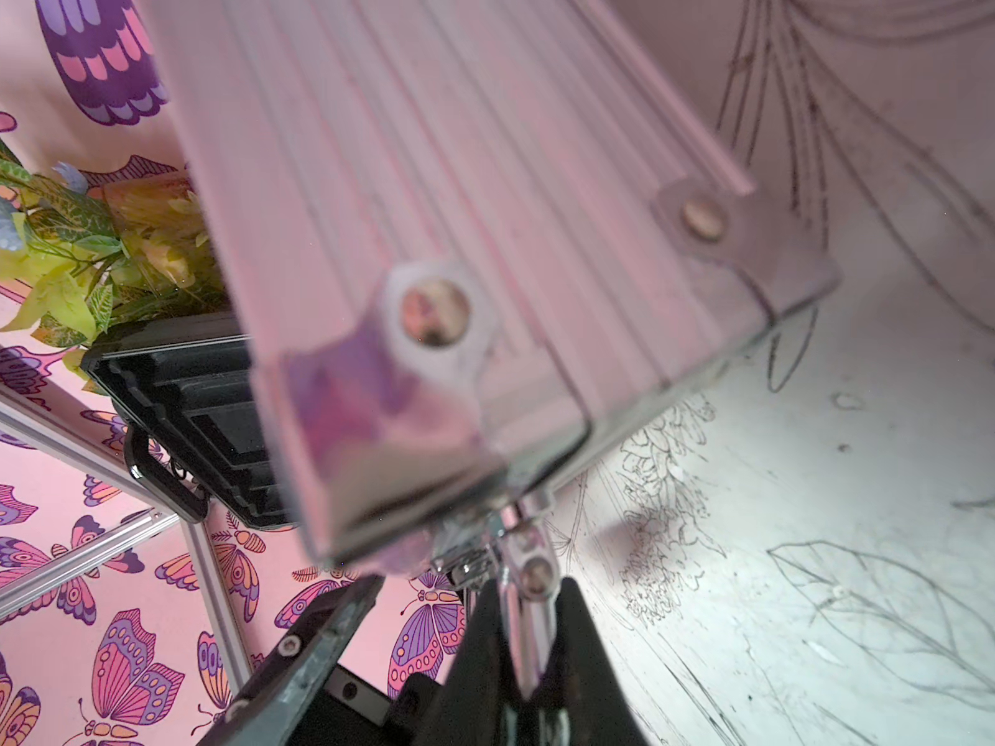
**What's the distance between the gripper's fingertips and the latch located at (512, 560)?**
28 millimeters

